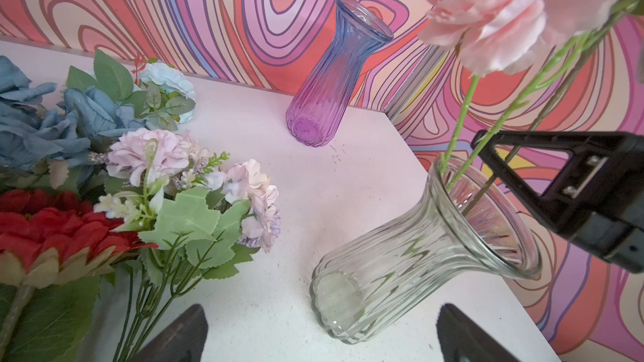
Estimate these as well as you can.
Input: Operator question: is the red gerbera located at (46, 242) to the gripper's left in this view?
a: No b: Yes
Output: b: Yes
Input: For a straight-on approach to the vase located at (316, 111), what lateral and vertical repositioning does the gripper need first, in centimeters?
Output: Left 0.5 cm, up 0.4 cm.
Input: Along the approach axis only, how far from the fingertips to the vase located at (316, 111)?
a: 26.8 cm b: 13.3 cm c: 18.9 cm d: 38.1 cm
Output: d: 38.1 cm
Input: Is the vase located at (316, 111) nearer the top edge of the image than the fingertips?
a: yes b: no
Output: a: yes
